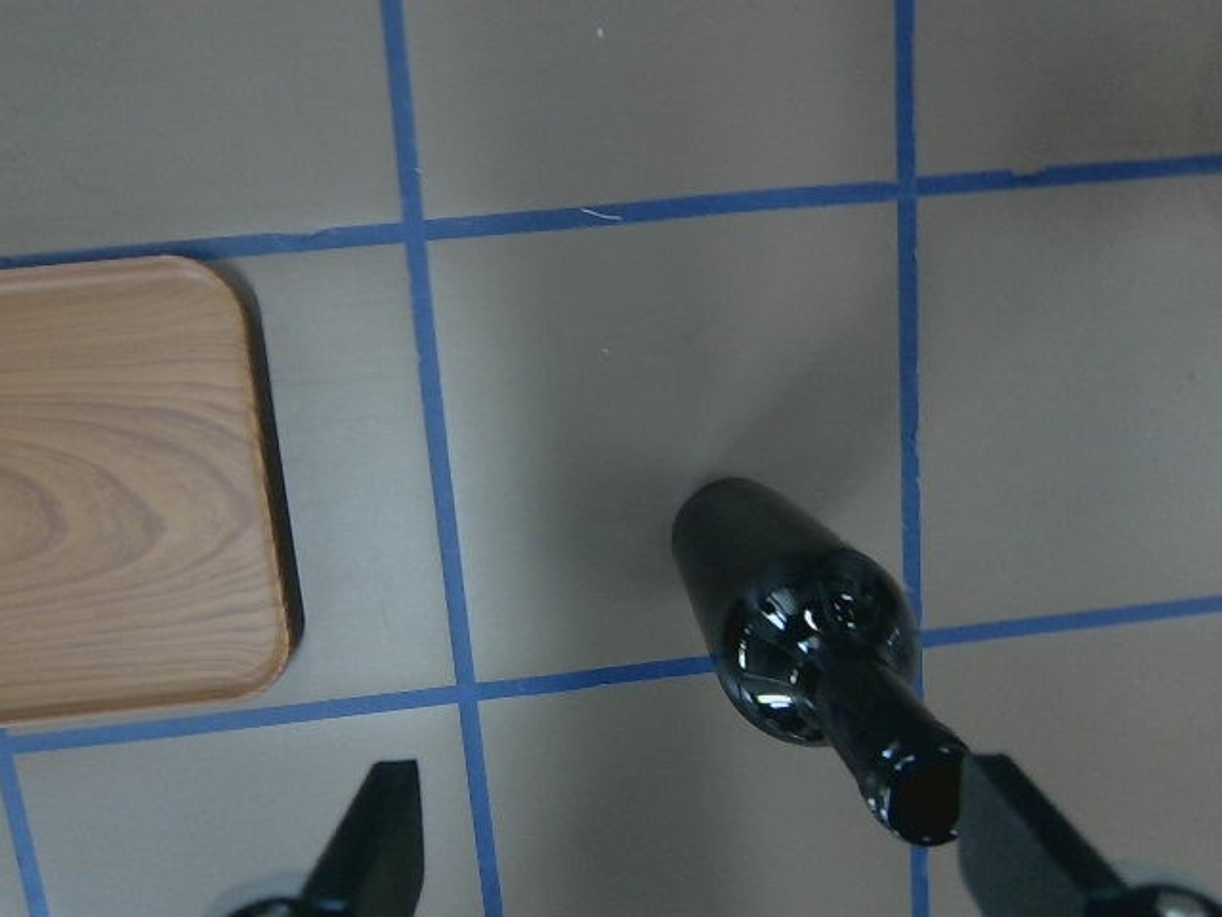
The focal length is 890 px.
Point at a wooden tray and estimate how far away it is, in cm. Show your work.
Location: (149, 583)
Endpoints: (116, 263), (153, 703)
Apparent size = sqrt((153 - 116)^2 + (703 - 263)^2) = 442 px
Actual size ≈ 22.1 cm
Distance from the camera = focal length * actual size / apparent size = 890 * 22.1 / 442 = 44.5 cm
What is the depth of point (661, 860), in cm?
49.2
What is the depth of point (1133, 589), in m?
0.483
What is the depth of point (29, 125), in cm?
40.8
